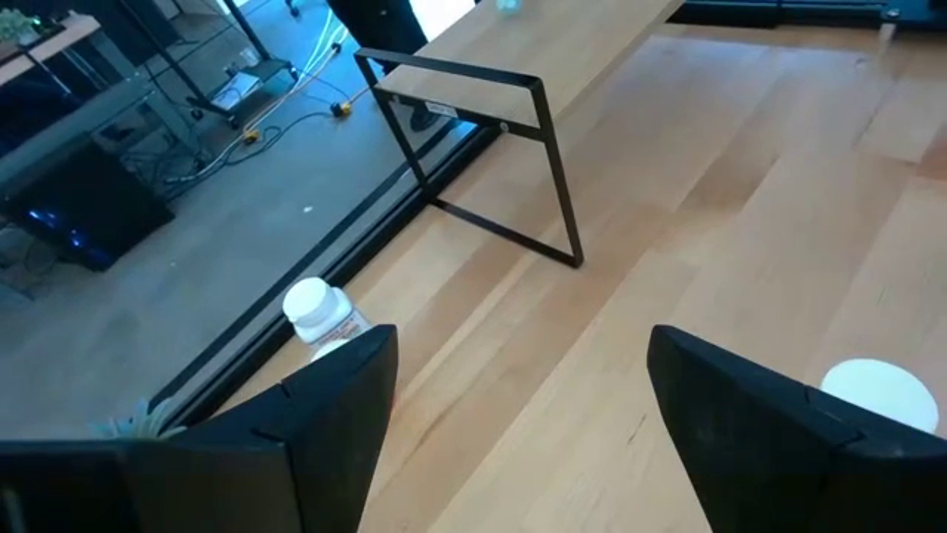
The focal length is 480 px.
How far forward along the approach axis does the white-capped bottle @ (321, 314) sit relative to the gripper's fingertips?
251 millimeters more.
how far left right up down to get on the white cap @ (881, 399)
Correction is 188 millimeters to the right and 84 millimeters down.
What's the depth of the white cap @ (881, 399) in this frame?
Somewhere near 233 millimeters.
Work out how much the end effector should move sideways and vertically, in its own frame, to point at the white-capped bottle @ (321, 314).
To line the gripper up with the white-capped bottle @ (321, 314) in its own frame, it should move 136 millimeters to the left and 108 millimeters down.
